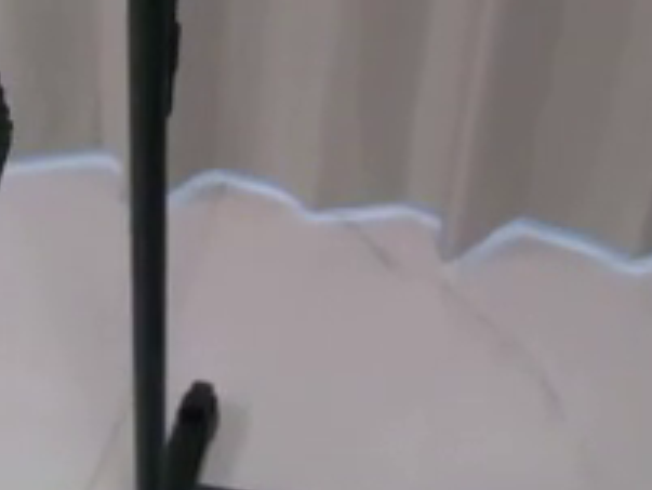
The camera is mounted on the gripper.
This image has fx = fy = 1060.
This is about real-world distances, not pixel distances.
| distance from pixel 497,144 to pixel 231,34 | 1.2 feet |
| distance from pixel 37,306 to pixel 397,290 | 1.4 feet |
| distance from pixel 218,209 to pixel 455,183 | 1.0 feet |
